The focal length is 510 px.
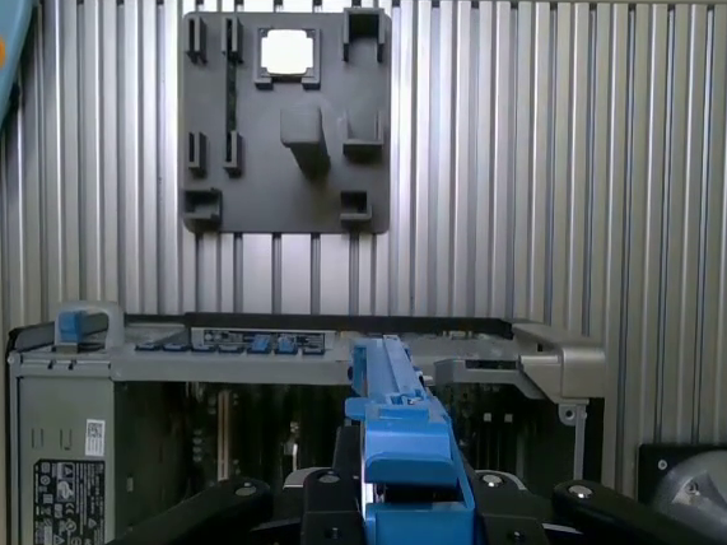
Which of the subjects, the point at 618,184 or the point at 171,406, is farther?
the point at 618,184

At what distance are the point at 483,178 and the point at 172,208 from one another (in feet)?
1.034

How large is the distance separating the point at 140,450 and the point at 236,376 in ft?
0.401

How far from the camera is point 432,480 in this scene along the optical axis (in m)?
0.107

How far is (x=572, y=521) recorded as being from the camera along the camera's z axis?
4.18 inches

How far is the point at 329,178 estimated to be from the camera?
50.5 centimetres

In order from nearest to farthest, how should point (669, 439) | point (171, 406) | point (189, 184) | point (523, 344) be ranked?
1. point (523, 344)
2. point (171, 406)
3. point (189, 184)
4. point (669, 439)

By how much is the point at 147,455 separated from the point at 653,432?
1.640ft

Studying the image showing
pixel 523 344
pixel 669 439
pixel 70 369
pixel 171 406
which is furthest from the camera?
pixel 669 439

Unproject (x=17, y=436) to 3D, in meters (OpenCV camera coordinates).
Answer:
(-0.243, 0.115, 0.340)

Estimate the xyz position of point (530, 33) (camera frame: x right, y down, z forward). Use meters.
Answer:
(0.170, -0.244, 0.525)

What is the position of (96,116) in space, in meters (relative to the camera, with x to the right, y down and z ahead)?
(-0.270, -0.158, 0.505)

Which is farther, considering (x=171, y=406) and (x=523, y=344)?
(x=171, y=406)

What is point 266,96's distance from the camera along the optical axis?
19.78 inches

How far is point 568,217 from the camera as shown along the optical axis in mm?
519

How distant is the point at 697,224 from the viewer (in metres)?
0.526

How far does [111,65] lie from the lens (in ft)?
1.666

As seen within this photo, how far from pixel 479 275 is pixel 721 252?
0.836 ft

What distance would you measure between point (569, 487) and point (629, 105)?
522 millimetres

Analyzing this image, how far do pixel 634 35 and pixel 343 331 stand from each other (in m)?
0.427

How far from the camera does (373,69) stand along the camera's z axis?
0.507 meters

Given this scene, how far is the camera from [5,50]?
18.44 inches
